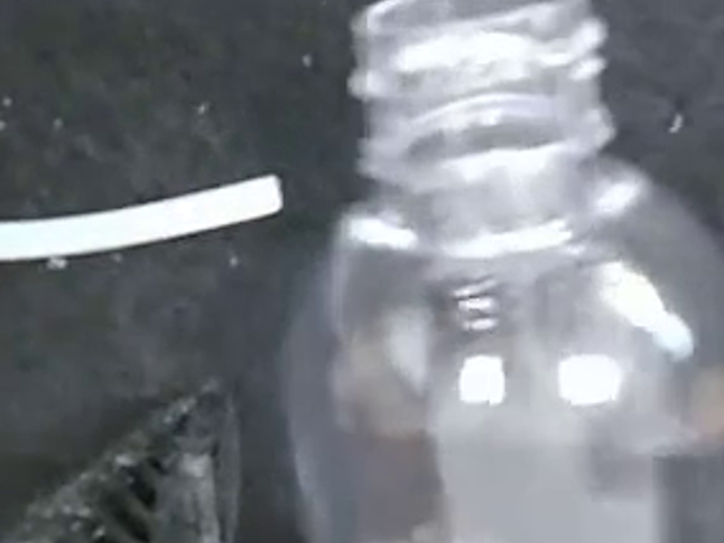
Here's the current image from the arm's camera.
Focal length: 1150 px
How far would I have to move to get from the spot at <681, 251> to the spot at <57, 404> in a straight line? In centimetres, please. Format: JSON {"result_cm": 7.1}
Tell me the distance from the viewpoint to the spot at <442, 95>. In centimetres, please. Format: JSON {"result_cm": 11.0}
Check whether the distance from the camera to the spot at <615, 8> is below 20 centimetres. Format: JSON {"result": true}
